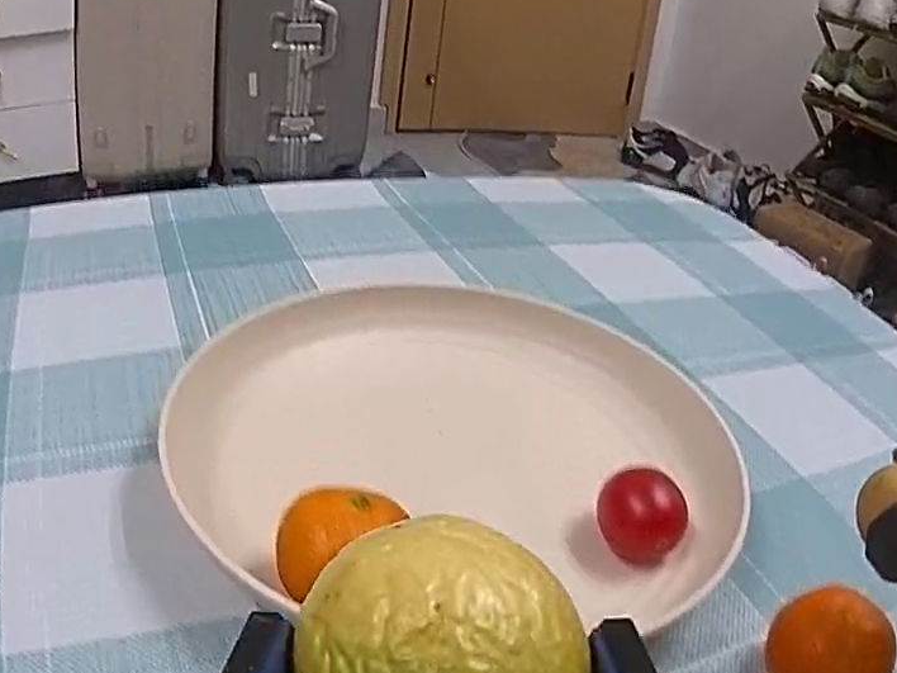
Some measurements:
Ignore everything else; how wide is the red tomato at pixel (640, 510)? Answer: It's about 3.8 cm across.
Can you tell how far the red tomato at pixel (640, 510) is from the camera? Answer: The camera is 29.4 cm from the red tomato at pixel (640, 510).
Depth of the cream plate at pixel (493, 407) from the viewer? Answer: The depth is 37.8 cm.
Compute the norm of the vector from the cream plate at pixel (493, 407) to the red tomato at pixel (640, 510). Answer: Estimated: 10.7 cm.
